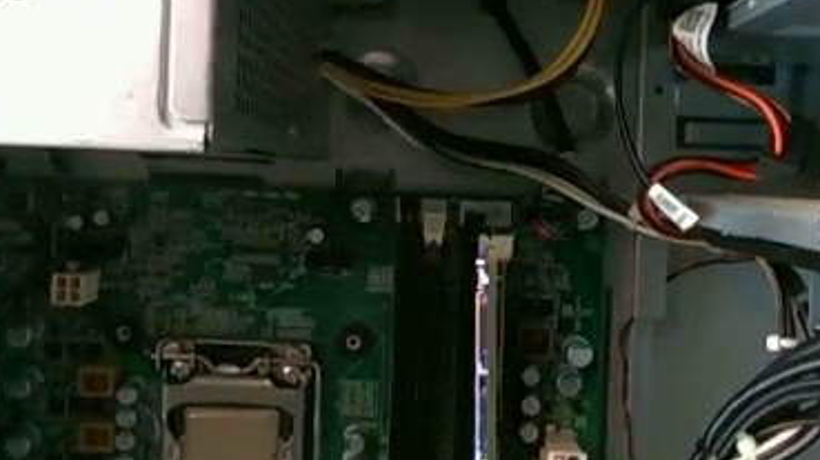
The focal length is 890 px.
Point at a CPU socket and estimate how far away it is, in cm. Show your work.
Location: (236, 396)
Edge pixels: (165, 452), (305, 452)
Size in the image = 305 − 165 = 140 px
True size ≈ 4.5 cm
Distance = focal length × true size / size in the image = 890 × 4.5 / 140 = 28.6 cm
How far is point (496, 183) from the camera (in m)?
0.290
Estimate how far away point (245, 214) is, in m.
0.287
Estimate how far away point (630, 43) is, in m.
0.294
